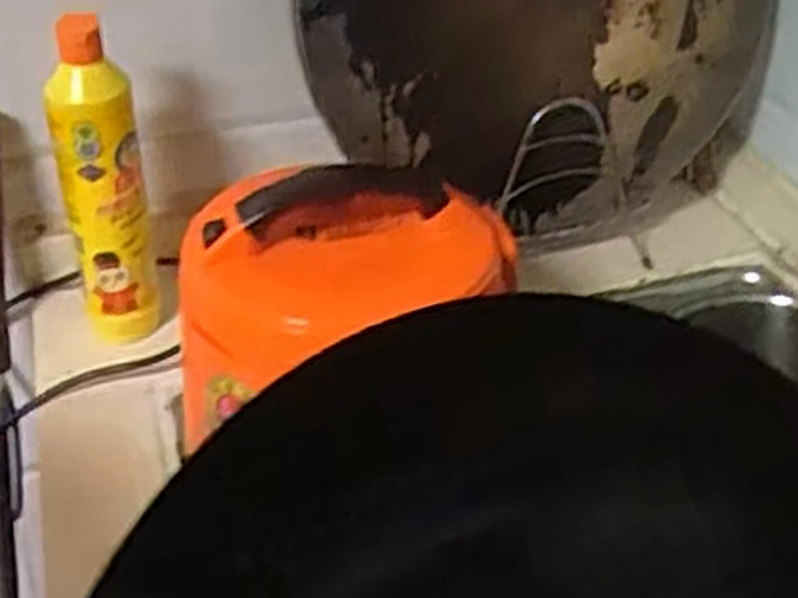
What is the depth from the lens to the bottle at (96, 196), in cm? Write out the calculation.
Opposite edges: (73, 13), (127, 342)
Physical size across the line of sight ≈ 23.1 cm
Size in pixels = √((127 − 73)² + (342 − 13)²) = 333 px
Focal length ≈ 1090 px
Distance = focal length × physical size ÷ size in pixels = 1090 × 23.1 ÷ 333 = 75.6 cm
